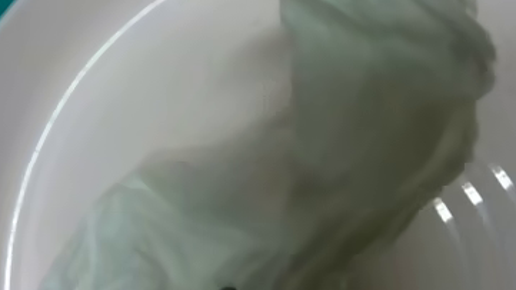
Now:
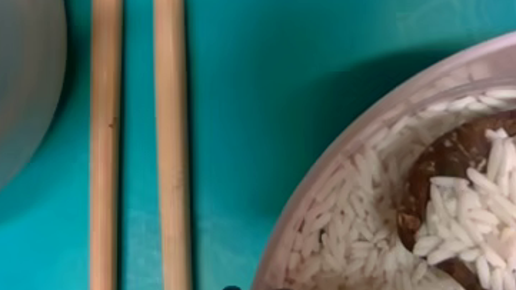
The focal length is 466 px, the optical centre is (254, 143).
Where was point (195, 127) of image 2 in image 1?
out of view
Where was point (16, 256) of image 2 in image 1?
out of view
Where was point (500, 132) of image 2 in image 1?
out of view
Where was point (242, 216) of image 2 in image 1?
out of view
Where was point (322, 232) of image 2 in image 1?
out of view
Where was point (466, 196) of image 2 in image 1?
out of view
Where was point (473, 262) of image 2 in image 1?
out of view
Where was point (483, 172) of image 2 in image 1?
out of view
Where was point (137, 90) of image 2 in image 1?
out of view
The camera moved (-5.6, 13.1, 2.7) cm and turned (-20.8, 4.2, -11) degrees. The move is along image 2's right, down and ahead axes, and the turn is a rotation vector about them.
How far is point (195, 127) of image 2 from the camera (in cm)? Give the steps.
In image 1: out of view, so can't triangulate
Depth by eye ≈ 11.7 cm
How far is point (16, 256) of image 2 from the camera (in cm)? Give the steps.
In image 1: out of view, so can't triangulate
Depth by eye ≈ 13.1 cm
